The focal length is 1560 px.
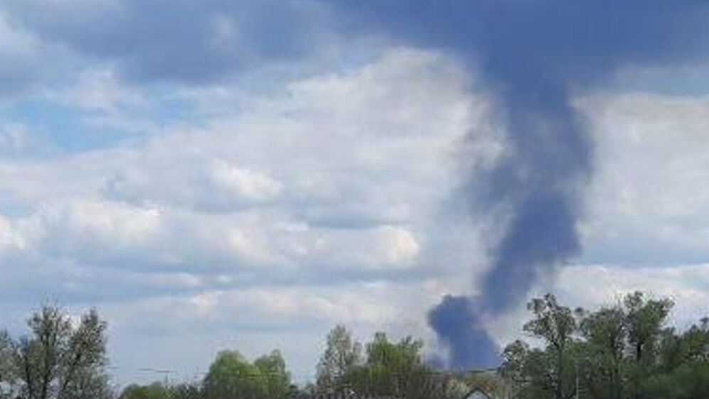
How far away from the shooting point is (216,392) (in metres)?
50.7

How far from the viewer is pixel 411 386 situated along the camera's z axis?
74.8 meters

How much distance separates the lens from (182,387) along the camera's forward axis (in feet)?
179

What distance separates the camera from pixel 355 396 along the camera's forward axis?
70.8 meters
